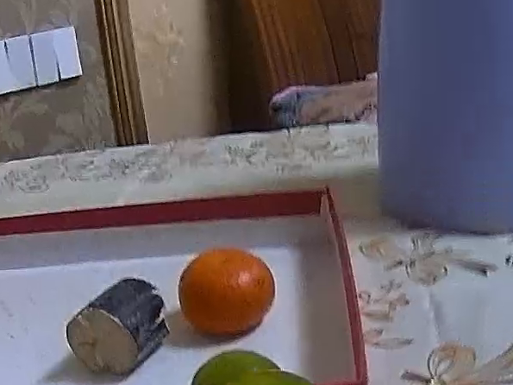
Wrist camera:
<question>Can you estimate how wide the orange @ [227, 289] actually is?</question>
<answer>approx. 4.4 centimetres</answer>
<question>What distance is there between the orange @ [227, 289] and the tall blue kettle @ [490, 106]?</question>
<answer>approx. 20.1 centimetres</answer>
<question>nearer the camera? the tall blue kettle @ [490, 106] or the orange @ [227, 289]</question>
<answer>the orange</answer>
